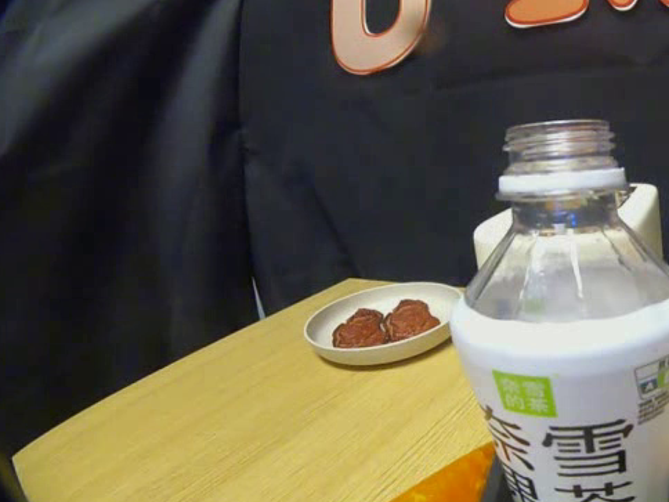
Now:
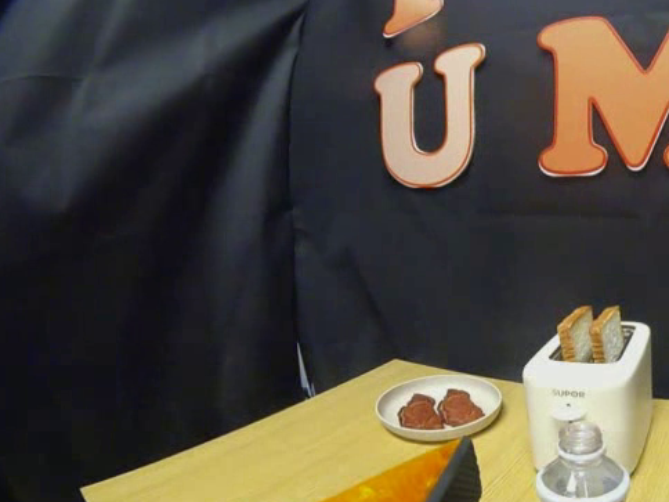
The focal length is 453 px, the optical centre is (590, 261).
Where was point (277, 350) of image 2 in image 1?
[229, 286]
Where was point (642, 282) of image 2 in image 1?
[643, 143]
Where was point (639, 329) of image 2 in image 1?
[642, 189]
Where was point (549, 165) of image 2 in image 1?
[518, 16]
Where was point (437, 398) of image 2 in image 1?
[385, 312]
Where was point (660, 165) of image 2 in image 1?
[654, 2]
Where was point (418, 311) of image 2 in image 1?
[375, 220]
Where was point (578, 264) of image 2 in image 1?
hidden
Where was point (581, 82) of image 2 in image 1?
out of view
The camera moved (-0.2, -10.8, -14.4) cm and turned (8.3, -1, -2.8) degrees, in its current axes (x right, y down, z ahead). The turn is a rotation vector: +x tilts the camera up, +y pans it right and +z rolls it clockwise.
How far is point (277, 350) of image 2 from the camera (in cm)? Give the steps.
Match in image 1: (229, 286)
Lens distortion: too large to triangulate
Estimated depth ~ 88.8 cm
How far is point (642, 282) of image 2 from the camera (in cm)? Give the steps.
Match in image 1: (643, 143)
Lens distortion: too large to triangulate
Estimated depth ~ 66.4 cm
